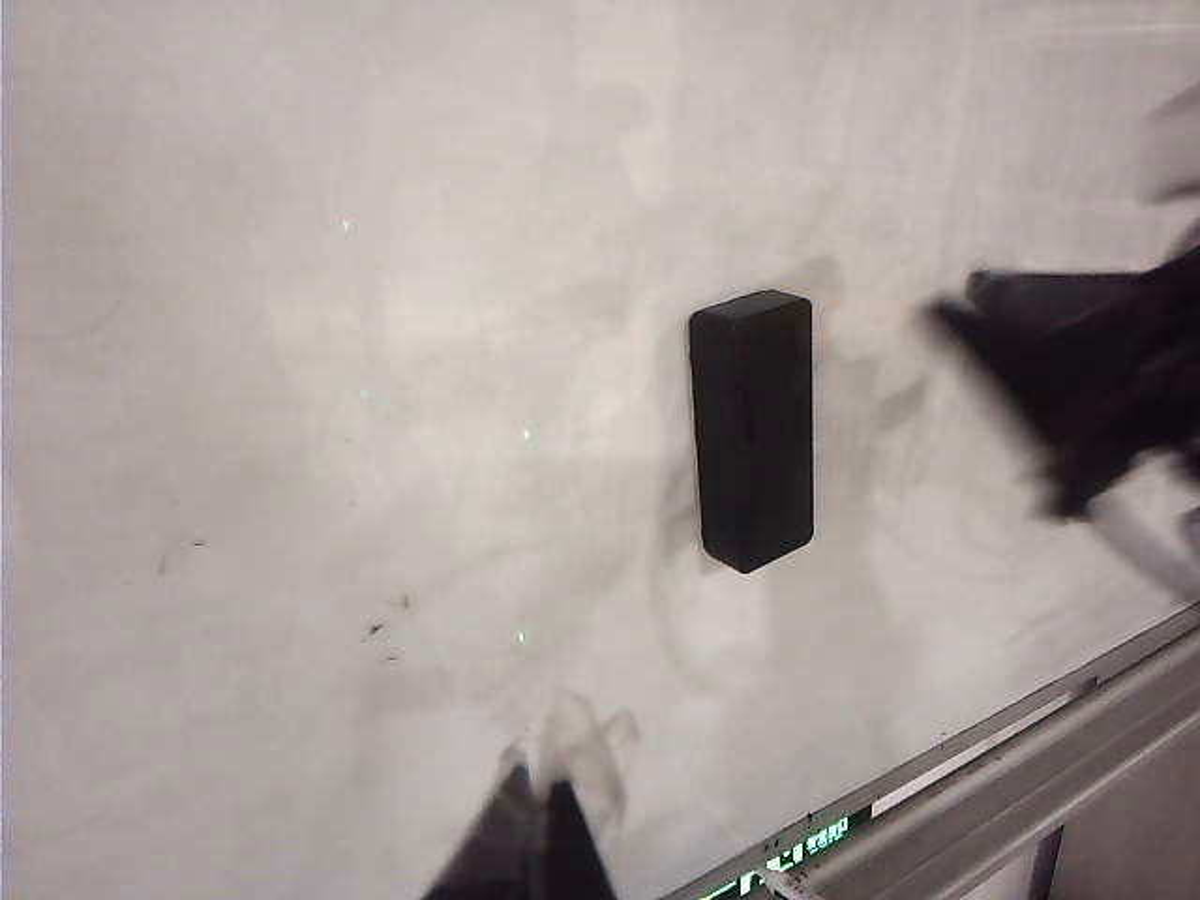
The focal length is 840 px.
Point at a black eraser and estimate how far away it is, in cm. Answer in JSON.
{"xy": [747, 342], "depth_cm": 35.2}
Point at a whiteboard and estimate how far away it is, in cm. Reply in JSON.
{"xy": [360, 267], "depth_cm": 28.4}
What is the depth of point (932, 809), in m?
0.585
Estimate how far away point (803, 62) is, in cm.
36.3
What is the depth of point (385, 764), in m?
0.352
